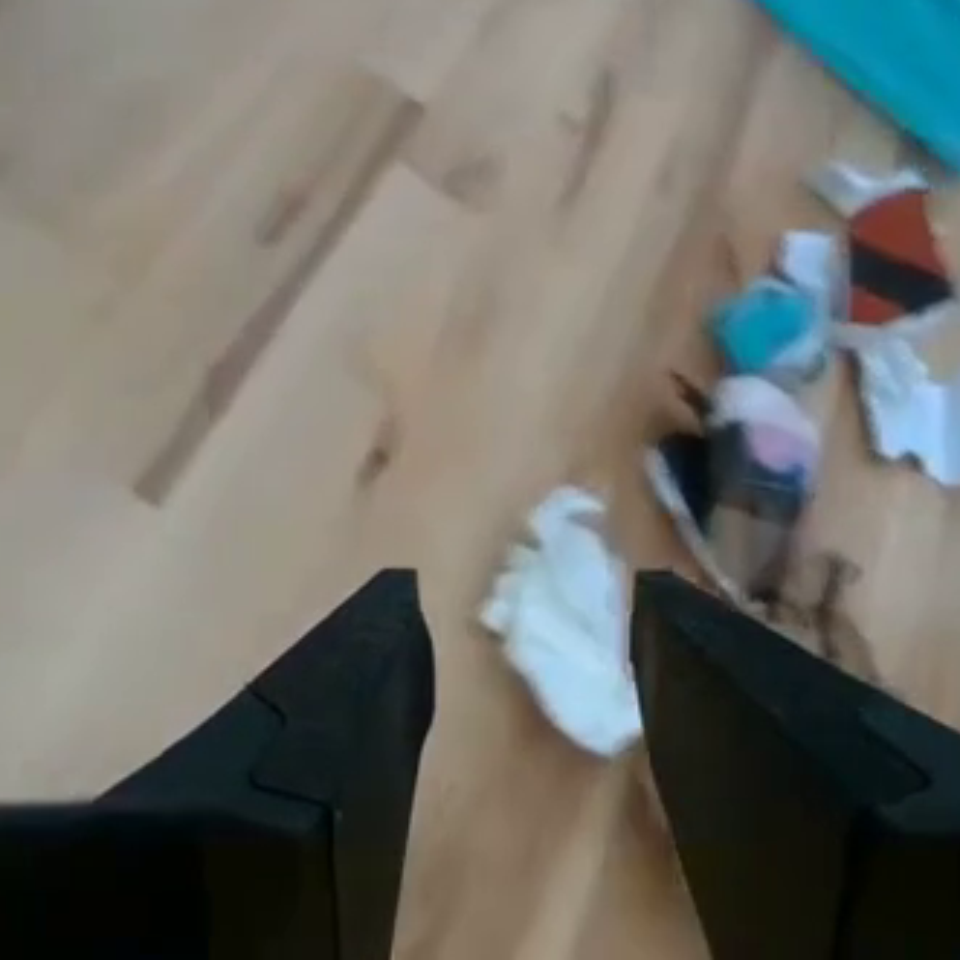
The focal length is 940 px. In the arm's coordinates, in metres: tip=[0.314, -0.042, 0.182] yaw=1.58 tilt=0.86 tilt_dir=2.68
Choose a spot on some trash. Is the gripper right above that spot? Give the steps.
Trash: pixel (552, 610)
Where the gripper would land: (176, 744)
Gap right in the image ≈ 0.108 m
Gap up in the image ≈ 0.043 m
Image right, in the arm's axes = (cos(yaw), sin(yaw)) = (cos(1.58), sin(1.58)) = (-0.009, 1.000)
Image up, in the arm's axes = (-sin(yaw), cos(yaw)) = (-1.000, -0.009)
Move = gap right * image right + gap up * image up = 0.108 * (-0.009, 1.000) + 0.043 * (-1.000, -0.009) = (-0.044, 0.108) m
New position = tip + move = (0.314, -0.042) + (-0.044, 0.108) = (0.270, 0.066) m
Length of the move = sqrt((-0.044)^2 + 0.108^2) = 0.117 m
Lined up (within 0.02 m)? 0.117 >= 0.02, so no
